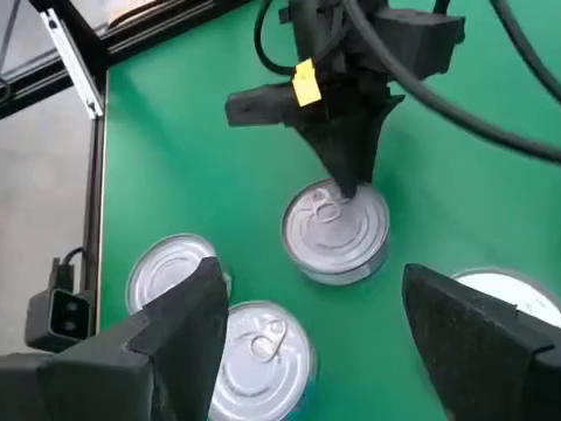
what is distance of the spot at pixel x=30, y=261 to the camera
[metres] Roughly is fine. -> about 1.69m
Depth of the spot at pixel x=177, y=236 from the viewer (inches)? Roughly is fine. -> about 13in
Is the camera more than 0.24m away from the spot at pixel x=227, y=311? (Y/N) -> N
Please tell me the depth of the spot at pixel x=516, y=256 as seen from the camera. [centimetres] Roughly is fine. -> about 27cm
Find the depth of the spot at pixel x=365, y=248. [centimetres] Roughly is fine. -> about 28cm
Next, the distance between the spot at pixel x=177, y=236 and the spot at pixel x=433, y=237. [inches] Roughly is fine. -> about 9in
